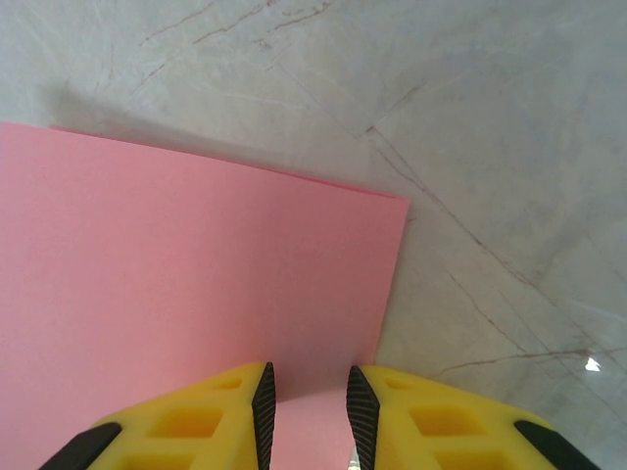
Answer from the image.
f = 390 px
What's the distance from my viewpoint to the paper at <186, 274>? 0.097 m, roughly.
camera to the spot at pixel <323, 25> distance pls 0.071 m from the camera.
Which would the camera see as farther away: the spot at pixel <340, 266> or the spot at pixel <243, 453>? The spot at pixel <340, 266>, by depth.
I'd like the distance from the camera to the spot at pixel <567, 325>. It's 0.071 m away.
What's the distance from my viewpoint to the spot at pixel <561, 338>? About 0.072 m from the camera.
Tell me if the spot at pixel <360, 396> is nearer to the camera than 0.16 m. yes
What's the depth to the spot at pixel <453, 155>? Maybe 0.070 m.
